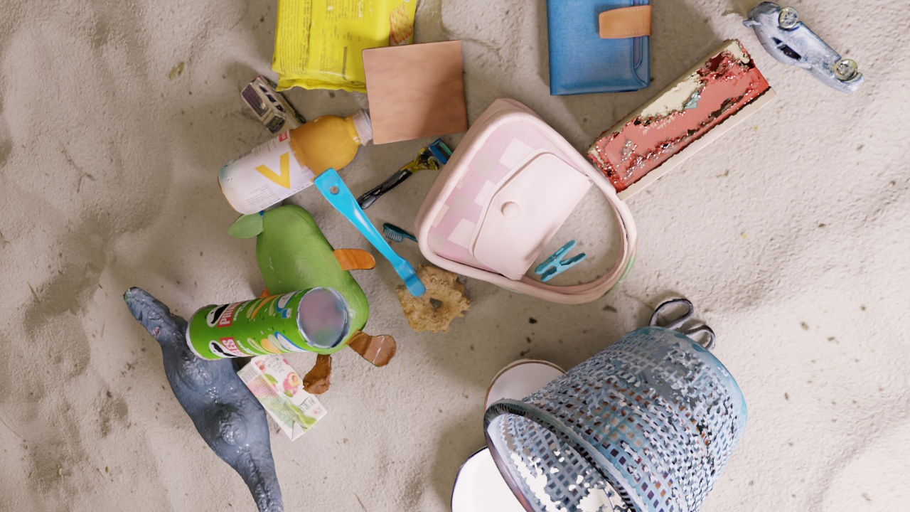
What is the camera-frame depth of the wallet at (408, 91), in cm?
70.8
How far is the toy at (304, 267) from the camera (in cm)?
81.3
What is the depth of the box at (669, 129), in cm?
63.8
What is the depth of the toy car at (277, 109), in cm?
79.6
